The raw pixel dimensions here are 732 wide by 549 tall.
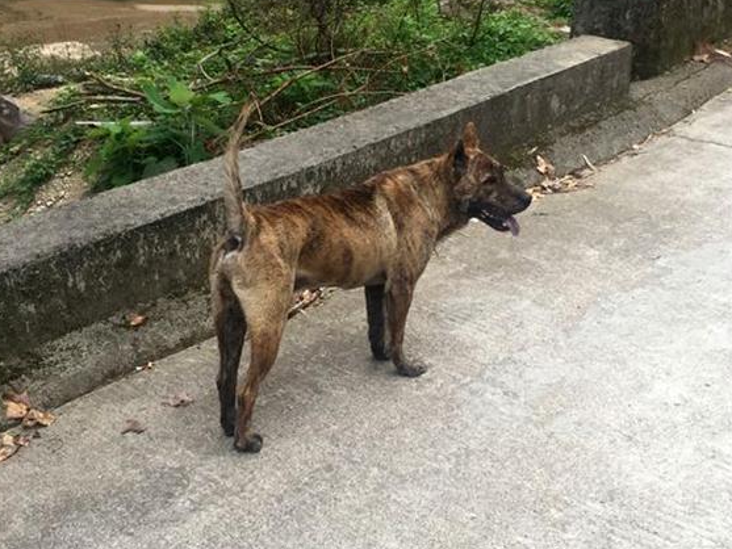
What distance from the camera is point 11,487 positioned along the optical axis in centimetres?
373

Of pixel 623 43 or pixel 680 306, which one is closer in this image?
pixel 680 306

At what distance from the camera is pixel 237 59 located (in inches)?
282

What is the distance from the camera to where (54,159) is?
6264 millimetres

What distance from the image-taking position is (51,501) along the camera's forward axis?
3.66 m

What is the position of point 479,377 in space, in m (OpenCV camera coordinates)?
(0.49, 0.45, 4.42)

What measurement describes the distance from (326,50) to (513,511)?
164 inches

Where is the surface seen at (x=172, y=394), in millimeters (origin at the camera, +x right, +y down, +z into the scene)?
(-814, 507, 4300)

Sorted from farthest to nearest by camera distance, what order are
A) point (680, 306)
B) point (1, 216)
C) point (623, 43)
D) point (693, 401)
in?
point (623, 43) → point (1, 216) → point (680, 306) → point (693, 401)

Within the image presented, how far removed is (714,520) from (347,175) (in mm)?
2629

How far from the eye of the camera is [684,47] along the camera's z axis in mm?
7934

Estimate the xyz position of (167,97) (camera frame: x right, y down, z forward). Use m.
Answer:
(-1.17, -1.04, 5.99)

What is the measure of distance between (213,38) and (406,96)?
3.47m

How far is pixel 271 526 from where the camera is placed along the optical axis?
352 cm

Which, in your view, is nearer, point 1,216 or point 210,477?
point 210,477

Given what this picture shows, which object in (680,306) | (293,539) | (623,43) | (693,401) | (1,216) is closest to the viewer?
(293,539)

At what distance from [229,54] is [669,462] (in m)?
4.78

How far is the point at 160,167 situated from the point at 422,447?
2.32m

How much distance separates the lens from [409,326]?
485 cm

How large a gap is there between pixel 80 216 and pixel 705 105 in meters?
5.17

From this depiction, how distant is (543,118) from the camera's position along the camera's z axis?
662cm

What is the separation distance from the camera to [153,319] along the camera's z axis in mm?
4568

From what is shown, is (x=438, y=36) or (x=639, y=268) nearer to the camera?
(x=639, y=268)
